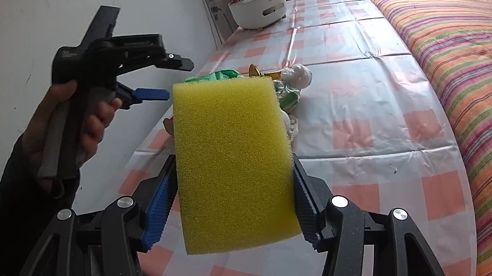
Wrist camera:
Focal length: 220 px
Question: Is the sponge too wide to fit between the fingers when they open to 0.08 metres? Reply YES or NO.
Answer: NO.

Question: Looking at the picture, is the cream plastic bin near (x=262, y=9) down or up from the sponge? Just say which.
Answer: Up.

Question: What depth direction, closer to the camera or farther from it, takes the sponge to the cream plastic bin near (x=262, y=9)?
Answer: Farther.

